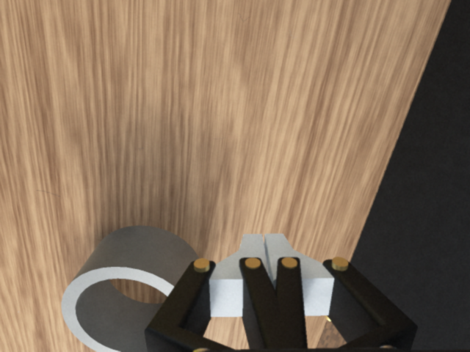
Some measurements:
If I want the jaws centered on the roll of tape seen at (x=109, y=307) vertically in the wrist view, how far up or down do I go in millimeters? Answer in JSON. Count up as positive.
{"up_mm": -130}
how far forward must the claw go to be level with the roll of tape
I need it in millimeters. Answer in JSON.
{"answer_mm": 98}
Relative to my fingertips, how far to the side is the roll of tape in millimeters? Answer in JSON. Count right as positive.
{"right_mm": -115}
